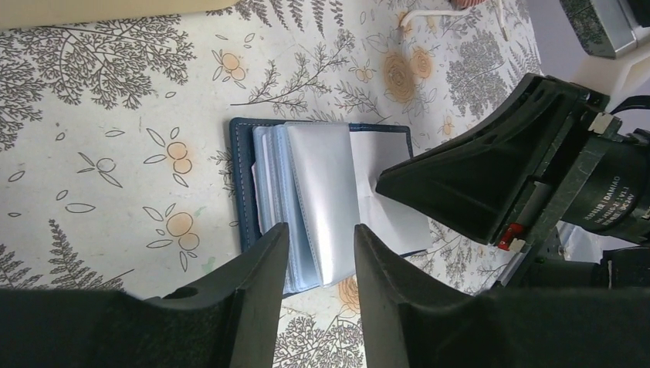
From this vantage point, how far off is the surface at [475, 235]?
Answer: 20.9 cm
what is distance between the surface at [154, 271] and the surface at [341, 17]
Answer: 21.1 cm
what's the gap in depth from the surface at [154, 271] to the surface at [259, 208]
Answer: 2.9 cm
distance camera the surface at [334, 97]
Answer: 23.5 cm
From this vantage point, how far off is the surface at [282, 28]?
Answer: 21.3 cm
